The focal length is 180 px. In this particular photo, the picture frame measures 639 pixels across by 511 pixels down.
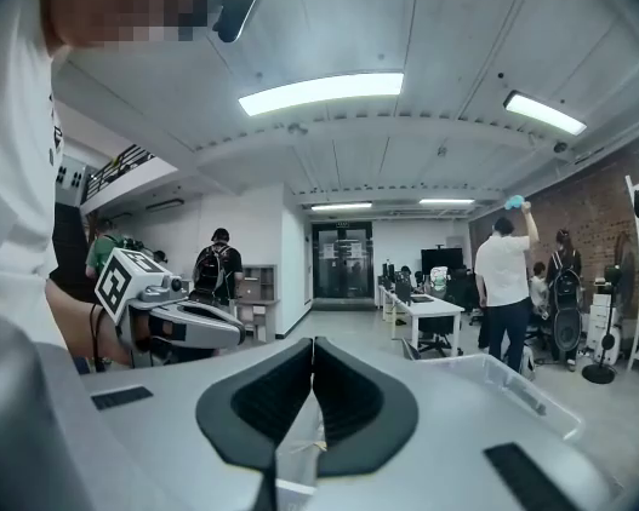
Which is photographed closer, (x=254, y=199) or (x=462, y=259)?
(x=254, y=199)

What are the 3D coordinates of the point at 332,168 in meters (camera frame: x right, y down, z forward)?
(0.222, -1.435, 2.833)

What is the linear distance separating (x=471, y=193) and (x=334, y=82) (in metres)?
4.009

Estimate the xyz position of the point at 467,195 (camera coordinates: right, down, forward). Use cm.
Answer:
(327.1, -129.8, 326.7)

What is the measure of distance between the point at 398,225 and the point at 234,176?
13.090ft

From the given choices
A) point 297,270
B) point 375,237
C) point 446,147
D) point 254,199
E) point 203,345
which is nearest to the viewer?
point 203,345

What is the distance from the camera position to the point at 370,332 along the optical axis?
10.706 ft

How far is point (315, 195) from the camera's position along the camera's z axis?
3.800 m

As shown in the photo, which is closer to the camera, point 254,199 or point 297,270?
point 254,199

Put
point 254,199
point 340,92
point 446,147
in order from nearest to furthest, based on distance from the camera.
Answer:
1. point 340,92
2. point 446,147
3. point 254,199

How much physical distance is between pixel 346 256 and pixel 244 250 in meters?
2.592

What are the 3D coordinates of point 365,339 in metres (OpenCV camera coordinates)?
(0.790, 1.455, 2.952)

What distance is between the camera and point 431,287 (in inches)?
134.02

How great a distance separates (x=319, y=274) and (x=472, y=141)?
421.2cm

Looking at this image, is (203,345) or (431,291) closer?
(203,345)

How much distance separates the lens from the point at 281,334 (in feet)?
9.828

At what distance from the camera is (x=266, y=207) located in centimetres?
316.2

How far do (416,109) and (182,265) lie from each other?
4.715m

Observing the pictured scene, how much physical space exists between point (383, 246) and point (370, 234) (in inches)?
18.44

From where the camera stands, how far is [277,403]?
69 millimetres

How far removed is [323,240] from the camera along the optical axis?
4.851m

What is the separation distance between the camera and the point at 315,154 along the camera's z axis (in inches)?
94.96

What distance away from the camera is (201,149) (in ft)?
6.726
